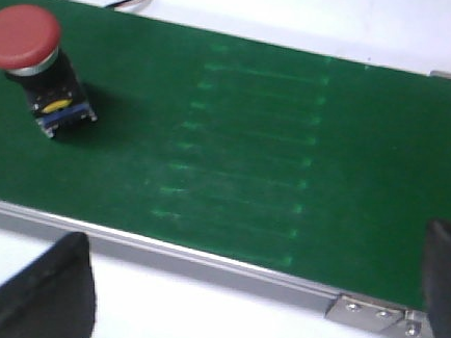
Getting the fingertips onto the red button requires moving 0.115 m to the left, 0.025 m up and 0.149 m forward.
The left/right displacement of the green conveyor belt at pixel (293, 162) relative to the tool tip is 0.019 m to the right.
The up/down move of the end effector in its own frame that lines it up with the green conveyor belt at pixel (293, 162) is 0.053 m down.
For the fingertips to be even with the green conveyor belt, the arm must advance 0.171 m.
